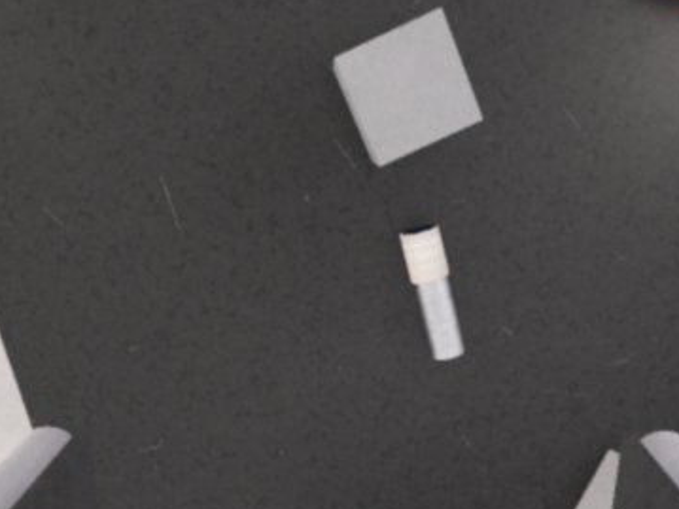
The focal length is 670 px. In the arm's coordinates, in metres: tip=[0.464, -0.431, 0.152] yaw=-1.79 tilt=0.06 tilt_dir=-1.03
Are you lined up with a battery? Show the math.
Battery: at (434, 292)
Going straight down, the gripper lands at: (341, 302)
Gap right in the picture ~ 0.034 m
Gap up in the picture ~ 0.008 m
Picture right, in the arm's axes = (cos(yaw), sin(yaw)) = (cos(-1.79), sin(-1.79)) = (-0.217, -0.976)
Picture up, in the arm's axes = (-sin(yaw), cos(yaw)) = (0.976, -0.217)
Move = gap right * picture right + gap up * picture up = 0.034 * (-0.217, -0.976) + 0.008 * (0.976, -0.217) = (0.000, -0.035) m
Goal = tip + move = (0.464, -0.431) + (0.000, -0.035) = (0.464, -0.466) m
Distance to move = sqrt(0.000**2 + (-0.035)**2) = 0.035 m
Lined up (within 0.02 m)? 0.035 >= 0.02, so no
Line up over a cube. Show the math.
Cube: at (407, 87)
Going straight down, the gripper lands at: (341, 302)
Gap right in the picture ~ 0.019 m
Gap up in the picture ~ 0.078 m
Picture right, in the arm's axes = (cos(yaw), sin(yaw)) = (cos(-1.79), sin(-1.79)) = (-0.217, -0.976)
Picture up, in the arm's axes = (-sin(yaw), cos(yaw)) = (0.976, -0.217)
Move = gap right * picture right + gap up * picture up = 0.019 * (-0.217, -0.976) + 0.078 * (0.976, -0.217) = (0.072, -0.035) m
Goal = tip + move = (0.464, -0.431) + (0.072, -0.035) = (0.536, -0.466) m
Distance to move = sqrt(0.072**2 + (-0.035)**2) = 0.080 m
Lined up before the move (within 0.02 m)? 0.080 >= 0.02, so no
